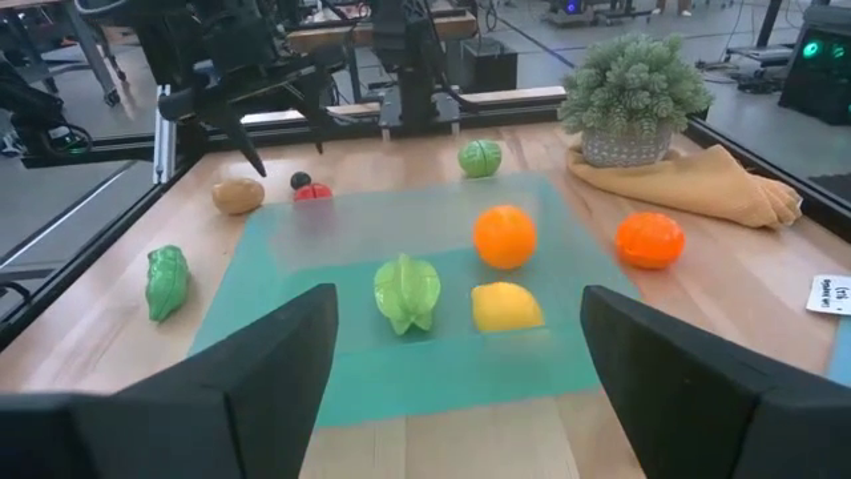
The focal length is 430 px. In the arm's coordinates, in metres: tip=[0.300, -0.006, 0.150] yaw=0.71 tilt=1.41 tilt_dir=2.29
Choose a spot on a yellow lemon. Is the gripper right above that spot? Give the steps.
Yellow lemon: at (507, 310)
Spot straight below the gripper: below the image
Error right in the image ≈ 0.035 m
Error up in the image ≈ 0.143 m
Image right, in the arm's axes = (cos(yaw), sin(yaw)) = (cos(0.71), sin(0.71)) = (0.758, 0.652)
Image up, in the arm's axes = (-sin(yaw), cos(yaw)) = (-0.652, 0.758)
Move = error right × image right + error up × image up = 0.035 × (0.758, 0.652) + 0.143 × (-0.652, 0.758) = (-0.067, 0.131) m
Target = tip + move = (0.300, -0.006) + (-0.067, 0.131) = (0.233, 0.125) m
Distance to move = √((-0.067)² + 0.131²) = 0.147 m
Lined up (within 0.02 m)? 0.147 ≥ 0.02, so no
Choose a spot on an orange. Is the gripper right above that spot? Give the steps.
Orange: at (503, 228)
Spot straight below the gripper: below the image
Error right in the image ≈ 0.045 m
Error up in the image ≈ 0.224 m
Image right, in the arm's axes = (cos(yaw), sin(yaw)) = (cos(0.71), sin(0.71)) = (0.758, 0.652)
Image up, in the arm's axes = (-sin(yaw), cos(yaw)) = (-0.652, 0.758)
Move = error right × image right + error up × image up = 0.045 × (0.758, 0.652) + 0.224 × (-0.652, 0.758) = (-0.112, 0.199) m
Target = tip + move = (0.300, -0.006) + (-0.112, 0.199) = (0.188, 0.193) m
Distance to move = √((-0.112)² + 0.199²) = 0.228 m
Lined up (within 0.02 m)? 0.228 ≥ 0.02, so no
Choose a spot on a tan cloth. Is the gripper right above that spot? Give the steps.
Tan cloth: at (698, 184)
Spot straight below the gripper: below the image
Error right in the image ≈ 0.252 m
Error up in the image ≈ 0.311 m
Image right, in the arm's axes = (cos(yaw), sin(yaw)) = (cos(0.71), sin(0.71)) = (0.758, 0.652)
Image up, in the arm's axes = (-sin(yaw), cos(yaw)) = (-0.652, 0.758)
Move = error right × image right + error up × image up = 0.252 × (0.758, 0.652) + 0.311 × (-0.652, 0.758) = (-0.012, 0.400) m
Target = tip + move = (0.300, -0.006) + (-0.012, 0.400) = (0.288, 0.394) m
Distance to move = √((-0.012)² + 0.400²) = 0.400 m
Lined up (within 0.02 m)? 0.400 ≥ 0.02, so no
